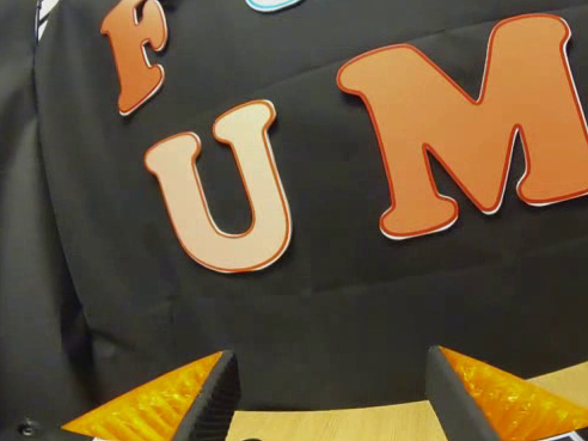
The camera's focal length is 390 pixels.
Depth estimate for point [408, 56], please. [centimeters] A rough figure will do. Number only.
=> 51
Depth estimate for point [13, 128], please. [centimeters] A rough figure will do. Number only.
=> 81
Depth estimate for point [317, 314], please. [centimeters] A rough figure will do. Number only.
=> 66
Depth estimate for point [383, 373], please. [centimeters] A rough figure will do. Number only.
=> 64
Depth estimate for point [96, 178], please. [centimeters] A rough figure will do. Number only.
=> 80
Depth estimate for point [245, 86], please. [centimeters] A rough figure will do. Number only.
=> 63
Estimate how far point [96, 178] lies from point [245, 86] in the physical scene. [centimeters] A rough figure will do. Number only.
=> 44
